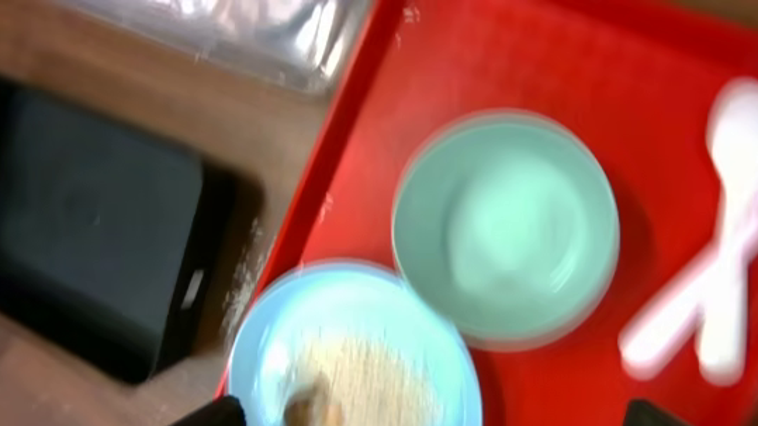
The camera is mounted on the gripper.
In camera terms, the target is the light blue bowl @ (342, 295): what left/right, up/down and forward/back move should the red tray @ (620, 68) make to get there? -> Left: 17.4 centimeters, then down: 13.9 centimeters, then forward: 4.9 centimeters
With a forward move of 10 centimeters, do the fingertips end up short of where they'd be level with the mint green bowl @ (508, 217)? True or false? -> True
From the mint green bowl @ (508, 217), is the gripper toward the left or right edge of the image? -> Left
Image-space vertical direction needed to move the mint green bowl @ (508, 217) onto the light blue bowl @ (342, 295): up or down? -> Down
